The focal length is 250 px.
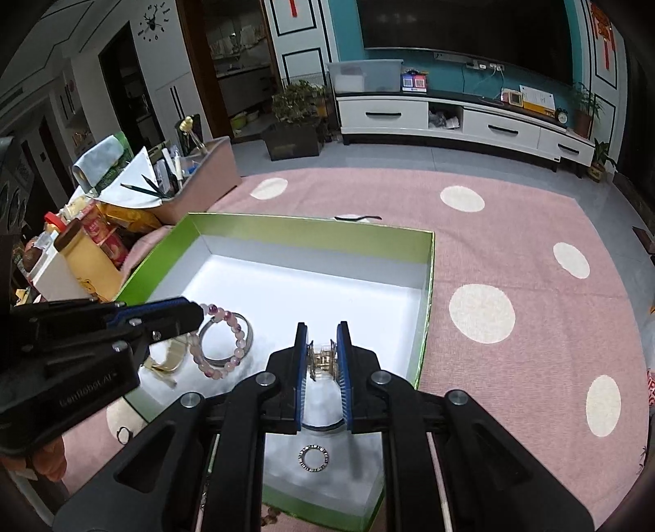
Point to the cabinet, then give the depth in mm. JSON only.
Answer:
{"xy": [462, 119], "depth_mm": 1247}

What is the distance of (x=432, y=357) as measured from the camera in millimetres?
187

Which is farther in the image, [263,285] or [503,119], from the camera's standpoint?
[503,119]

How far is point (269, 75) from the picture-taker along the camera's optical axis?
9.661 feet

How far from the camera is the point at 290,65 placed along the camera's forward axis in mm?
1507

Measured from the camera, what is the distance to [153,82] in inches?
68.47

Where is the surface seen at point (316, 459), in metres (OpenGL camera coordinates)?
(-0.006, -0.140, -0.142)

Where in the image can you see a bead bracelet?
(229, 340)

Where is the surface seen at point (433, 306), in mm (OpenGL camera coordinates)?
(104, -38, -222)

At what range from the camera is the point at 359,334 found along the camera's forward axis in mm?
214

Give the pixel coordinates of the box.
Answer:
[425,287]

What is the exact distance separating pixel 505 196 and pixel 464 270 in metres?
0.201

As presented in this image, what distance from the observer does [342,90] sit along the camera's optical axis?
136.9cm

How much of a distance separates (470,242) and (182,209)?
42.9 centimetres

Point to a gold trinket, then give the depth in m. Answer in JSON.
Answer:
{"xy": [324, 360], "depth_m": 0.124}

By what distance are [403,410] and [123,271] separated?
451 mm

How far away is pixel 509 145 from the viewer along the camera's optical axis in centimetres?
121.2

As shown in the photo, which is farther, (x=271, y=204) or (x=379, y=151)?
(x=379, y=151)

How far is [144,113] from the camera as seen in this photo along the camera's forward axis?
264.4cm

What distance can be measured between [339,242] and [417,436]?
0.184m

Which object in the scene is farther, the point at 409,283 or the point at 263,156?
the point at 263,156
